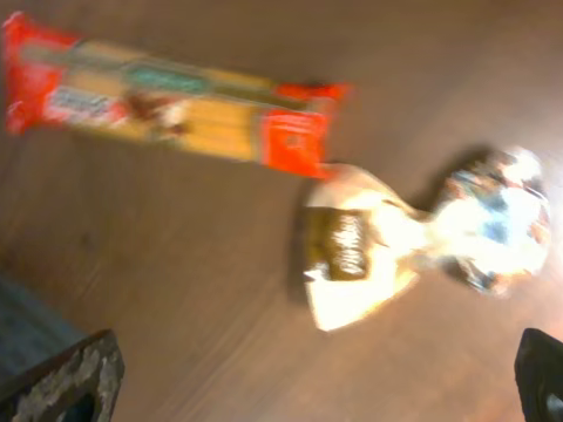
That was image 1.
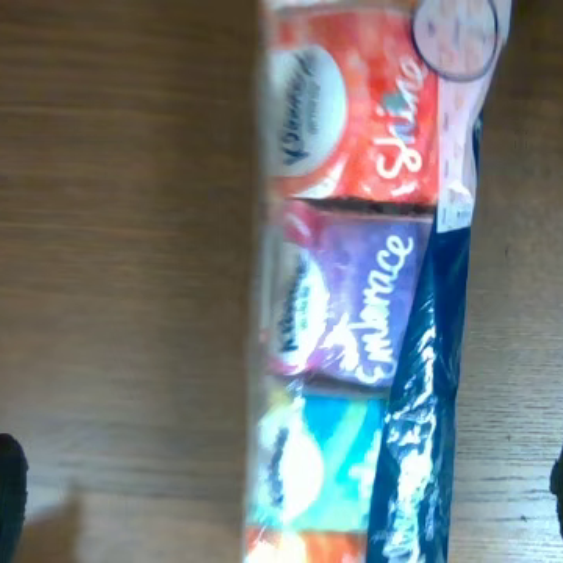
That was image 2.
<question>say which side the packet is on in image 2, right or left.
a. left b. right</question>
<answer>b.</answer>
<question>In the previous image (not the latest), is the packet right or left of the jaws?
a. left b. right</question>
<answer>a.</answer>
